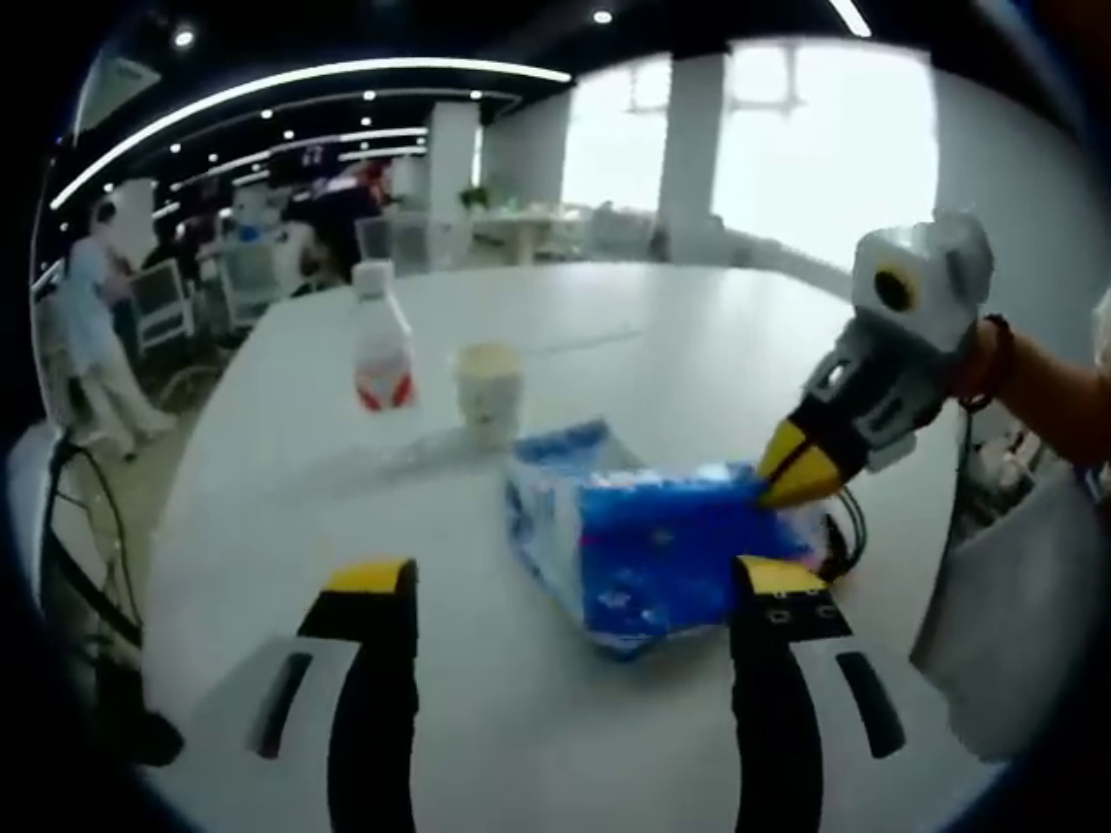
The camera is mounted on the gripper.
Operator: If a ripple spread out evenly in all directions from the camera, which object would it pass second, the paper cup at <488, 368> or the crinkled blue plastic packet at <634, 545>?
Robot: the paper cup
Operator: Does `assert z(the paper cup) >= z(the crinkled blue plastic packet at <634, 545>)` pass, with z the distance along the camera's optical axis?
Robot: yes
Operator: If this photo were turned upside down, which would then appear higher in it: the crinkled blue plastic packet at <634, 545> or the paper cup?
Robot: the crinkled blue plastic packet
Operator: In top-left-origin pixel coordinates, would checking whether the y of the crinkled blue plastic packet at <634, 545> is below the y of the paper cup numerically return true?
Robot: no
